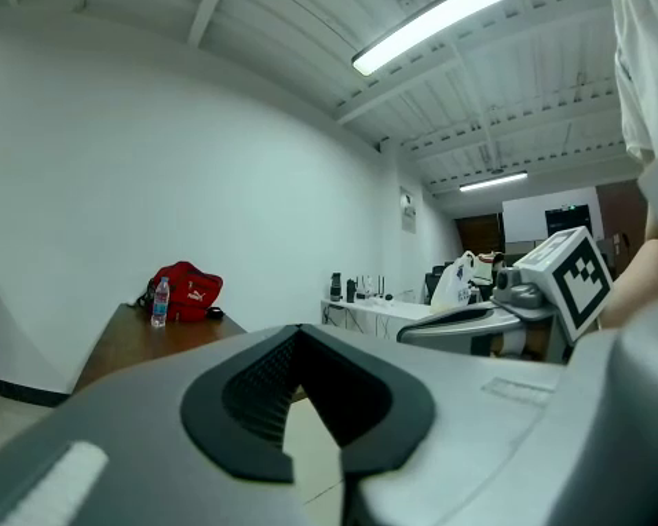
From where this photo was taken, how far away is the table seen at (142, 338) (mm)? 569 mm
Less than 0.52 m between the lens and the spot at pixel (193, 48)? no
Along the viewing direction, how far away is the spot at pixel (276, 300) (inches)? 60.3 in
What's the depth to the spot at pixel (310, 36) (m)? 1.092 m
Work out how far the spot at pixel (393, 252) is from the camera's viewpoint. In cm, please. 252.0 cm
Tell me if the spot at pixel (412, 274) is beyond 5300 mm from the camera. no
